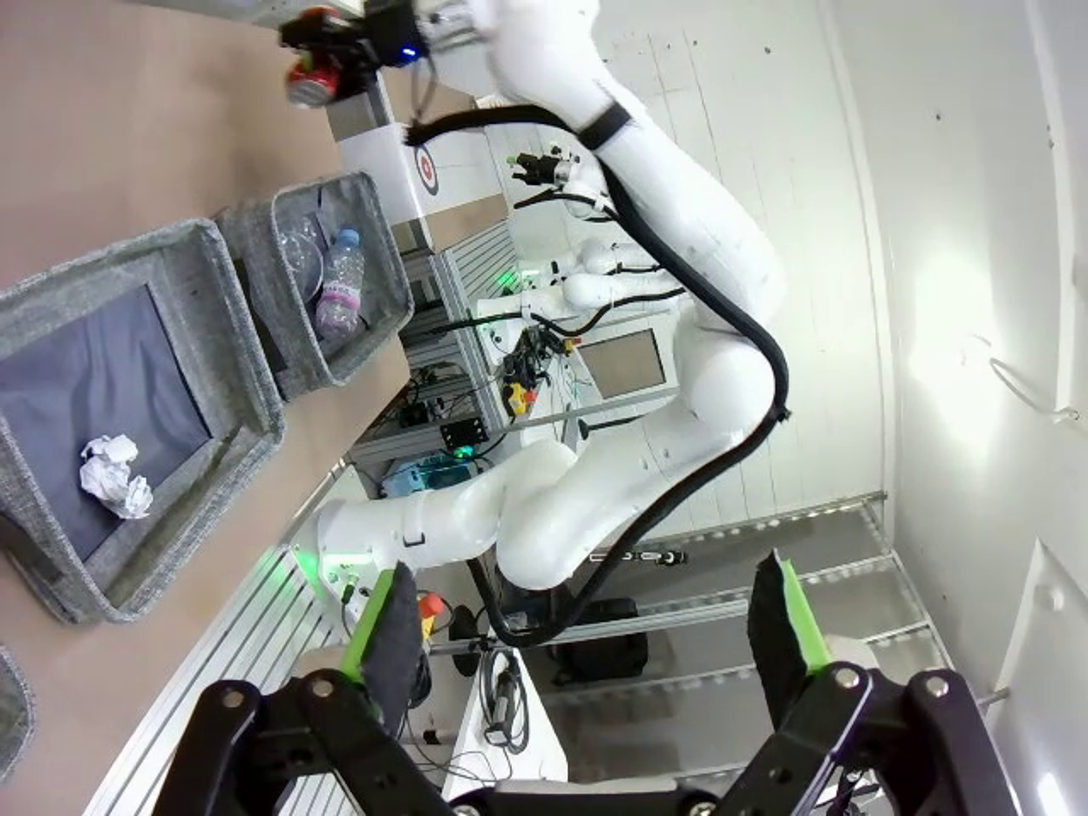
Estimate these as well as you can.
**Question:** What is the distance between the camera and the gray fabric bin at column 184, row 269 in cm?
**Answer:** 47.9

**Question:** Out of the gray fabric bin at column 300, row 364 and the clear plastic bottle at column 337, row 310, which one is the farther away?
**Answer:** clear plastic bottle

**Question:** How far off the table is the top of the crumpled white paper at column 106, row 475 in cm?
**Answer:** 5.0

